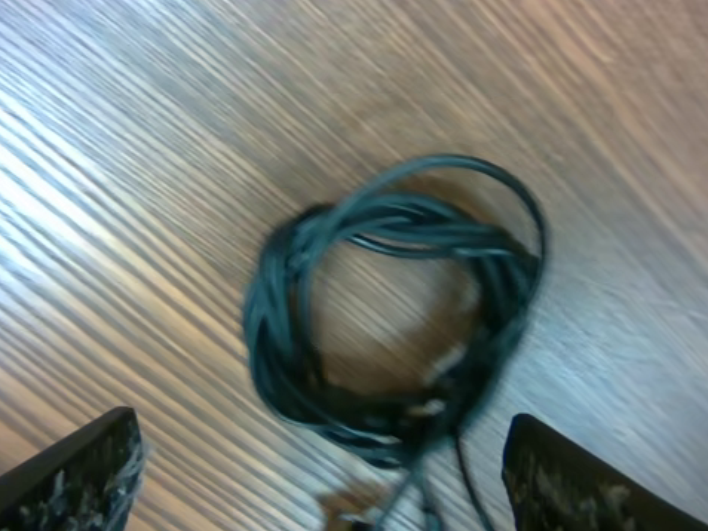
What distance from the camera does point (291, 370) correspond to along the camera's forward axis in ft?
0.58

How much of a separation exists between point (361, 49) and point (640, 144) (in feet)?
0.32

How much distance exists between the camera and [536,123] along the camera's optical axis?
0.519 feet

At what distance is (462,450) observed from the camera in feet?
0.66

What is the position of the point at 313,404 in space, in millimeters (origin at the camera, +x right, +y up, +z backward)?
(-15, -52, -180)

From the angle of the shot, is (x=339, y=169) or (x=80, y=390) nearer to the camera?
(x=339, y=169)

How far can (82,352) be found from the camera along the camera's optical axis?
7.03 inches

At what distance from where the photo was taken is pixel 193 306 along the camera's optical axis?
0.17m

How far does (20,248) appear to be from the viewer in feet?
0.54

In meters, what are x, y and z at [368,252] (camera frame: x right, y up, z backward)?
(0.005, 0.004, -0.170)

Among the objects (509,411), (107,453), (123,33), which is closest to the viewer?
(107,453)

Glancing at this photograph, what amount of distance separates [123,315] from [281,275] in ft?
0.21

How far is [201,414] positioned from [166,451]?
0.03m

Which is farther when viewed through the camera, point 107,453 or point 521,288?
point 521,288

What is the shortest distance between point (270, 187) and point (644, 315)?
0.14 meters

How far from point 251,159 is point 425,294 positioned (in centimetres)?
7.7

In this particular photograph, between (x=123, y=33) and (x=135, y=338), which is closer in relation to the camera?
(x=123, y=33)

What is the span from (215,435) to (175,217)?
0.303ft

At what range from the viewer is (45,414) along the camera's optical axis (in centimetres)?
18.7

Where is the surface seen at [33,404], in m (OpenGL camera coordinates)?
(-0.129, -0.056, -0.186)

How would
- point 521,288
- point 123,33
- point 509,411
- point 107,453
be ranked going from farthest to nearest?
1. point 509,411
2. point 521,288
3. point 123,33
4. point 107,453

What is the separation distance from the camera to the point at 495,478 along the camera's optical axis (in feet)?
0.68

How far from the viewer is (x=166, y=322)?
176 millimetres
